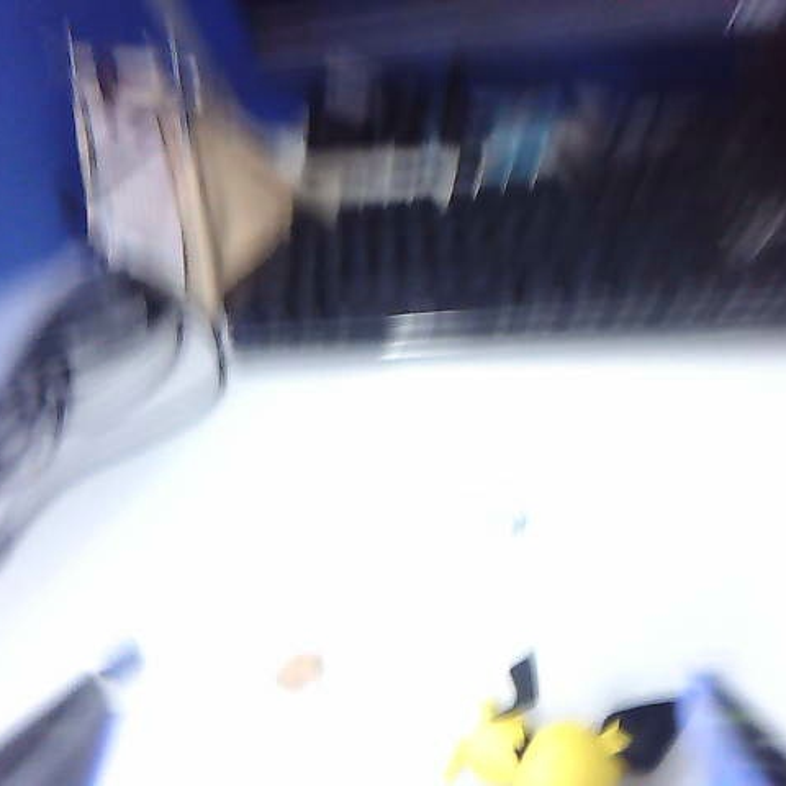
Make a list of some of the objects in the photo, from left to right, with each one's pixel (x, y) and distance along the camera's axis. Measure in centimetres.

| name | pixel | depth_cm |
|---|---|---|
| small orange object | [302, 670] | 28.7 |
| black plastic part | [523, 673] | 26.1 |
| black plastic part | [652, 727] | 23.3 |

